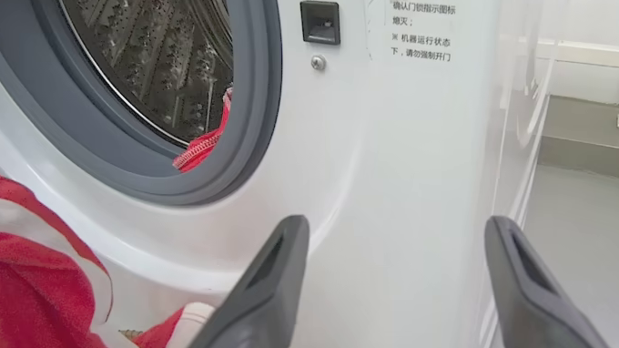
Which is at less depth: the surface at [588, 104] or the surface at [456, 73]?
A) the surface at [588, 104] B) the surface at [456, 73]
B) the surface at [456, 73]
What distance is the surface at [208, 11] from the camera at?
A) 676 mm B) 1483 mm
A) 676 mm
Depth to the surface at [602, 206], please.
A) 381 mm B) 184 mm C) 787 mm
C) 787 mm
